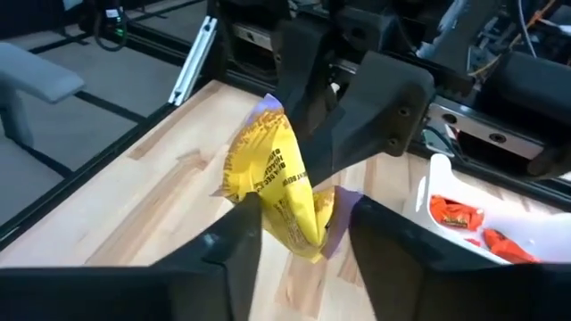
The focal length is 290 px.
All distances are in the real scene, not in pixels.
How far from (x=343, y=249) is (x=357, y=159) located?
21.6 centimetres

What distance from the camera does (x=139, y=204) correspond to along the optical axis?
1.010 ft

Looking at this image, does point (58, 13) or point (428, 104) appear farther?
point (58, 13)

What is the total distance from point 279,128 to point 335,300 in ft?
0.78

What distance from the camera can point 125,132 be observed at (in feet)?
1.25

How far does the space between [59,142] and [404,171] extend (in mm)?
1510

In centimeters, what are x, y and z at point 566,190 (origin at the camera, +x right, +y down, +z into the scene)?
(49.6, 5.4, 50.6)

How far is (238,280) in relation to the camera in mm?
68

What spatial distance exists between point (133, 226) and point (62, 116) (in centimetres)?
155.9

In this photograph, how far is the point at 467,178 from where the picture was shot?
1.594 ft

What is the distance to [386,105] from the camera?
0.387ft

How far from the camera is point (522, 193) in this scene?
490 millimetres

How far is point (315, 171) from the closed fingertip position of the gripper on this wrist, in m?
0.02

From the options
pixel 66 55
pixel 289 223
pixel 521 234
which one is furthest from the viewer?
pixel 66 55

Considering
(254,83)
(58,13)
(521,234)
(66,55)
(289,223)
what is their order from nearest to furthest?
(289,223)
(521,234)
(254,83)
(66,55)
(58,13)

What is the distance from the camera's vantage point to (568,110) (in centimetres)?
9.7

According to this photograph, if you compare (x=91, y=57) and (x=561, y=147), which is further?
(x=91, y=57)

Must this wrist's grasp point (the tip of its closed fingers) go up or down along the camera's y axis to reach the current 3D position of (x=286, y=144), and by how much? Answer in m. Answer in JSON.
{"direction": "up", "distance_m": 0.024}

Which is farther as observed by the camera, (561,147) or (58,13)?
(58,13)

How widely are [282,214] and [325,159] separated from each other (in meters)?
0.03

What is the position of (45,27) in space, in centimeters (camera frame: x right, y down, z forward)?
(-169.5, -94.0, 204.4)

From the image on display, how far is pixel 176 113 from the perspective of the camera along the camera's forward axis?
0.44m

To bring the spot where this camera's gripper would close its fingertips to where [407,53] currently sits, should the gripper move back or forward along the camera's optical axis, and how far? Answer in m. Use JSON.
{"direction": "forward", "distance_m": 0.027}

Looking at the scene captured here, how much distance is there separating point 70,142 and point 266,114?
159.2cm

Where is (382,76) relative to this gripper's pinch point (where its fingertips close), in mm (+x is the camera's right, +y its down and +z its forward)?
(29, -52, 8)

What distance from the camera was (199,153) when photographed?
15.16 inches

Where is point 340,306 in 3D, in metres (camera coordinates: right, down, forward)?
(0.054, 0.141, 0.278)
